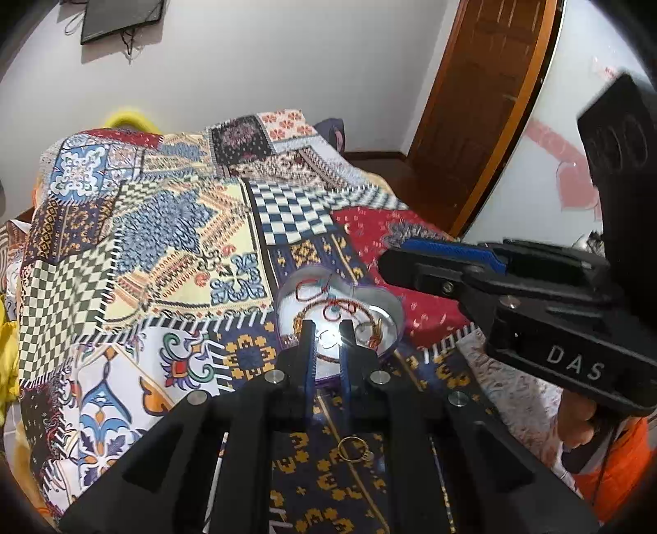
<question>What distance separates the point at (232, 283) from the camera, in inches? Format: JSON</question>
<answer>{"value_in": 8.6}</answer>
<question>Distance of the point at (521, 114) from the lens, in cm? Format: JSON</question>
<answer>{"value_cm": 66.6}</answer>
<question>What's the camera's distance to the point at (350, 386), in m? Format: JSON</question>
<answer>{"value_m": 0.078}</answer>
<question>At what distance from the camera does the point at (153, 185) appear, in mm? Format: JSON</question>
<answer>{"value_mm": 362}</answer>
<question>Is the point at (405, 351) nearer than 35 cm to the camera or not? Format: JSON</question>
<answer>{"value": true}</answer>
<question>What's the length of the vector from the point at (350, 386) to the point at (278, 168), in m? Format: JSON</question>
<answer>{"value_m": 0.516}</answer>
